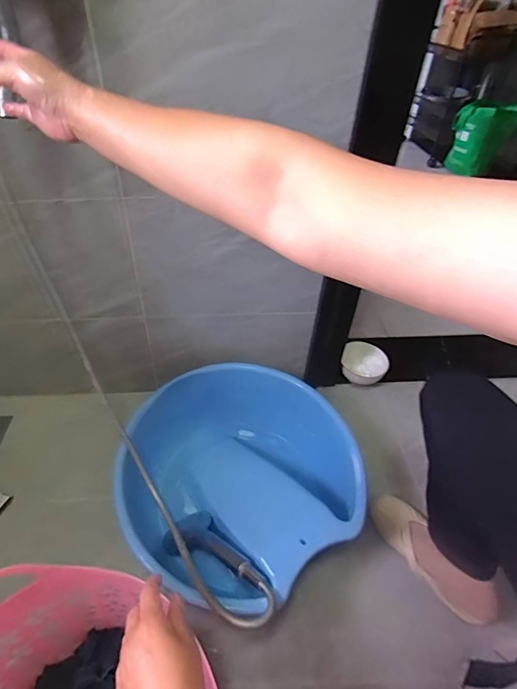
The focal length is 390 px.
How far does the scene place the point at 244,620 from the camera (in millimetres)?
613

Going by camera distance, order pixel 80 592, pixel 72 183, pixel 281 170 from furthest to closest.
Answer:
pixel 72 183
pixel 80 592
pixel 281 170

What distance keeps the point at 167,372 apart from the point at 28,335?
1.209 ft

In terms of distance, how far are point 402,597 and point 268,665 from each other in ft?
0.91

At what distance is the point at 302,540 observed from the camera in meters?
0.73

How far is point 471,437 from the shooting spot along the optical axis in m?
0.62

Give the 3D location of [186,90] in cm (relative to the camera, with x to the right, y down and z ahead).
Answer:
(-11.6, -41.1, 56.5)

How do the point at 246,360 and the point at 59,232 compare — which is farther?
the point at 246,360

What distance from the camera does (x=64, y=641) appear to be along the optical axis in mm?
631

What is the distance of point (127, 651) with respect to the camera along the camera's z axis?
13.83 inches

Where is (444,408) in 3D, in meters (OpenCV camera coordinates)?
(0.267, 0.087, 0.635)

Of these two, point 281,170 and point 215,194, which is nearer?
point 281,170

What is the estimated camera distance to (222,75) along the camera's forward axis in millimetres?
555

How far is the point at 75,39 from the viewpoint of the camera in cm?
47.5

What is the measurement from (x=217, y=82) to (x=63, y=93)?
1.160 ft

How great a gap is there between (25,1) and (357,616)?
1.13m

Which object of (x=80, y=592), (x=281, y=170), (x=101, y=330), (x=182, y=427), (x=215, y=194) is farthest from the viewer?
(x=182, y=427)

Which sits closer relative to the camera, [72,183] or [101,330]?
[72,183]

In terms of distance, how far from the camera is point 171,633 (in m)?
0.36

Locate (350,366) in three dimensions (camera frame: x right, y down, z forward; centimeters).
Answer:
(24.1, 4.9, 112.6)

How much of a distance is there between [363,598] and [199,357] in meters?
0.59

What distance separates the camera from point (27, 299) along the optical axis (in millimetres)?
807

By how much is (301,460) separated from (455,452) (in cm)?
42.4
